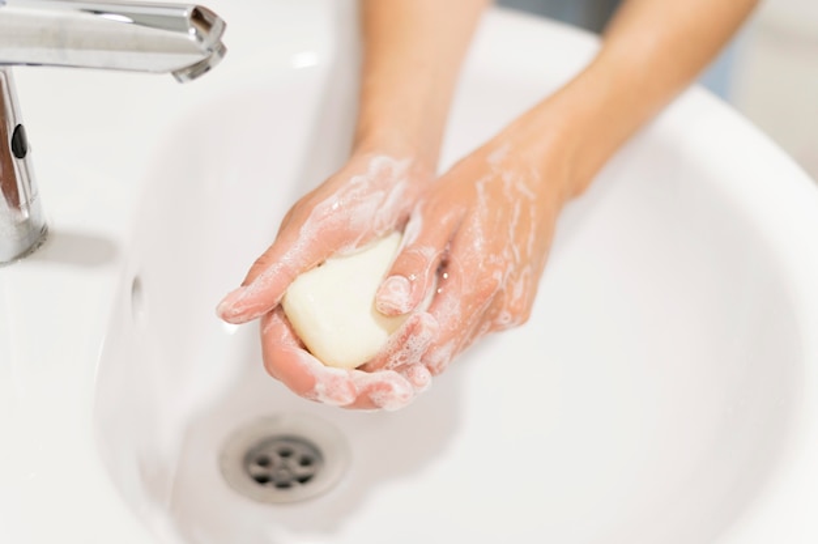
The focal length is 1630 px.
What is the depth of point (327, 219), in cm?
71.6
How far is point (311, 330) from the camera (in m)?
0.69
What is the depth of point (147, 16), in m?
0.60
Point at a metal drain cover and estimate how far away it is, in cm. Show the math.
Location: (284, 459)
Endpoints: (220, 464), (348, 453)
Apparent span = sqrt((348 - 220)^2 + (464 - 453)^2) = 128 px
True span ≈ 6.5 cm
Distance from the camera = focal length * true span / apparent span = 1630 * 6.5 / 128 = 82.8 cm
